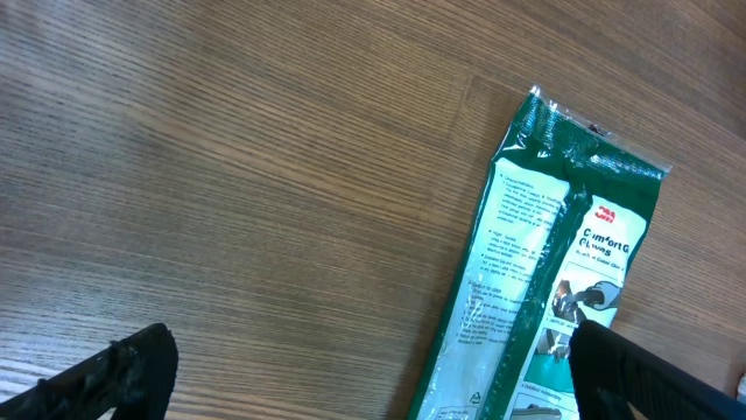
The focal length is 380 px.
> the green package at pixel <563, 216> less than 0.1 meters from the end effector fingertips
no
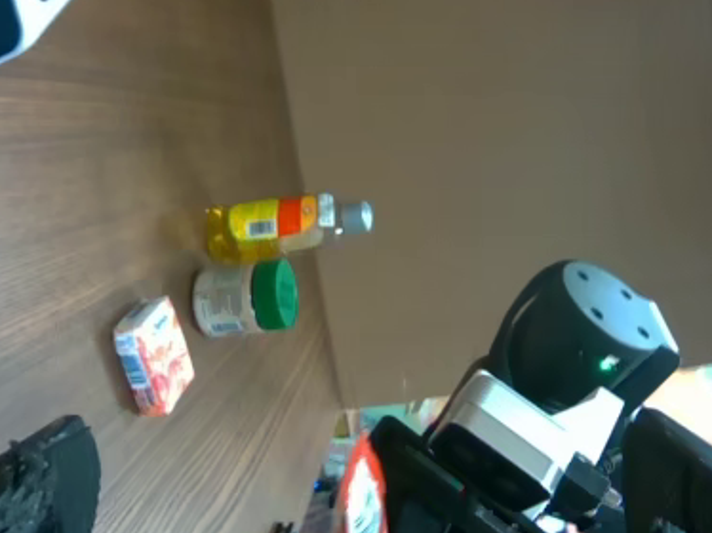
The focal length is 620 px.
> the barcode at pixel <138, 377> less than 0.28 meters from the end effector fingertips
no
